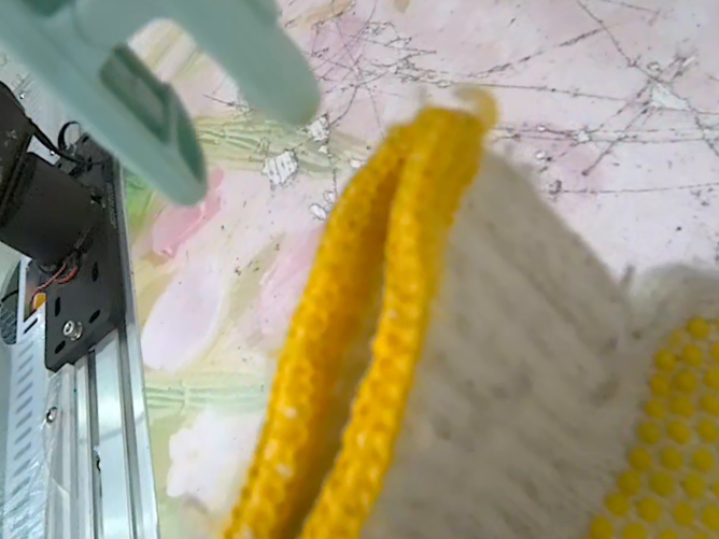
### Is the point at (x=412, y=138) at less than 10 centimeters from the camera? True or false?
True.

### closer one? the point at (x=156, y=508) / the point at (x=301, y=380)
The point at (x=301, y=380).

### Give me the range from the camera to the point at (x=363, y=131).
Roughly 38.1 centimeters.

### How far into the scene is the point at (x=284, y=257), counting from the camera?
Roughly 37.8 centimeters.

